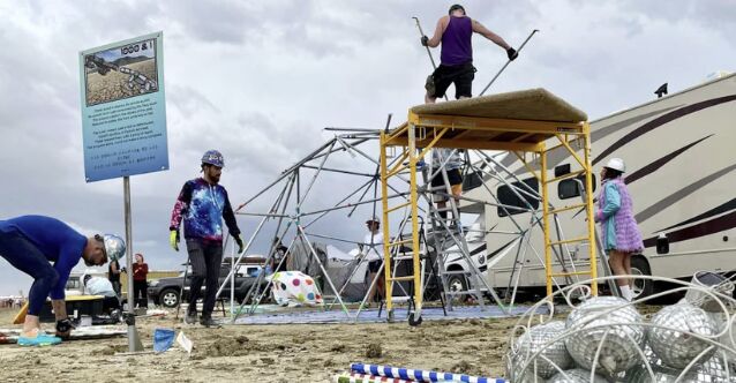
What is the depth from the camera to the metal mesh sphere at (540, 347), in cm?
206.6
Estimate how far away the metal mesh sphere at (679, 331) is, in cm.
188.8
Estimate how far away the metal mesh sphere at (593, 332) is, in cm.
188.8
